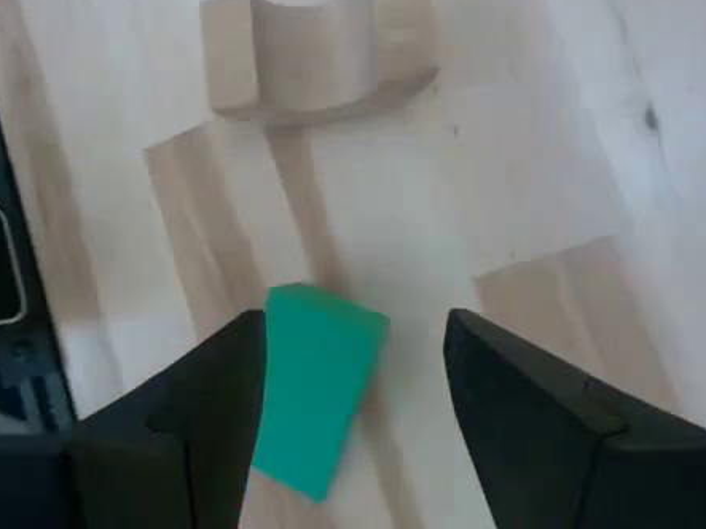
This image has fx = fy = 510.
[INFO] end effector tip to the light wood arch block seen at 317,43 distance: 7.3 centimeters
[INFO] EE-frame vertical error the green wedge block seen at 314,389: 2.7 centimeters down
[INFO] the green wedge block seen at 314,389 distance along gripper axis: 1.6 centimeters
